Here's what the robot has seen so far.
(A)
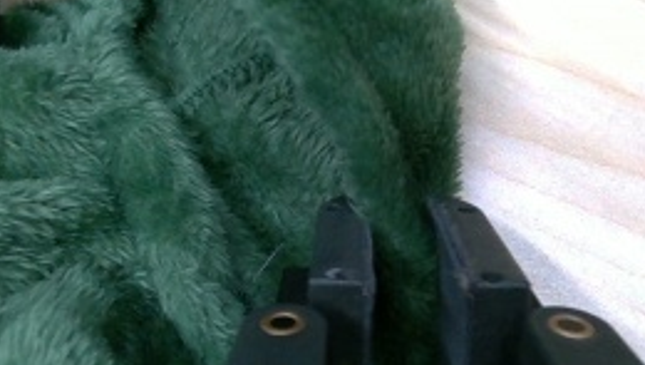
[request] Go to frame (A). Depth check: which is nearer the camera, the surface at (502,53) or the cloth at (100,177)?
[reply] The cloth at (100,177)
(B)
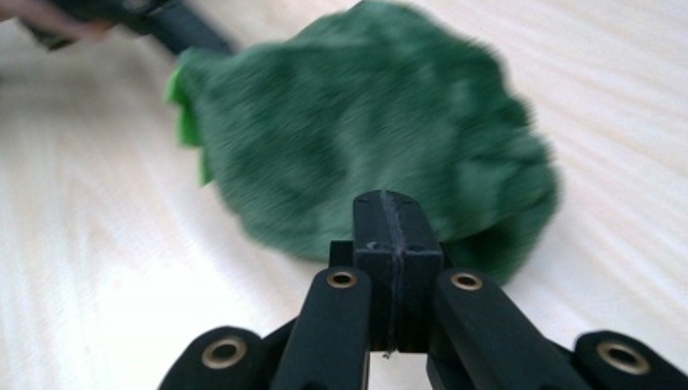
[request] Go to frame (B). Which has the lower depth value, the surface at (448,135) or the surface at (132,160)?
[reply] The surface at (448,135)
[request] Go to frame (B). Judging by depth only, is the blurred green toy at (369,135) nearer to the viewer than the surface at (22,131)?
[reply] Yes
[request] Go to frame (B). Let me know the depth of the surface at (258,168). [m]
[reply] About 0.144 m
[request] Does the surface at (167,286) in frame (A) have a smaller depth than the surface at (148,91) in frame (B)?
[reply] Yes
